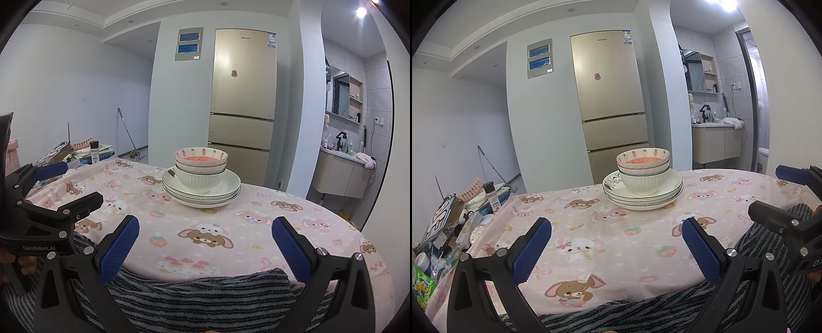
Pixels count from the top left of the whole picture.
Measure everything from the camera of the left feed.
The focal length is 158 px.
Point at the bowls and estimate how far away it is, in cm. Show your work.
Position in the image: (201, 163)
Edges: (177, 167), (225, 169)
Apparent size = √((225 - 177)² + (169 - 167)²) = 48 px
Actual size ≈ 10.6 cm
Depth = focal length × actual size / apparent size = 158 × 10.6 / 48 = 34.9 cm
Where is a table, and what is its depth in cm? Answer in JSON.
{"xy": [256, 230], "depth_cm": 29.3}
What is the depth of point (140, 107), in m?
3.322
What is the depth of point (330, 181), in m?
1.181
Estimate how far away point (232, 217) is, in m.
0.333
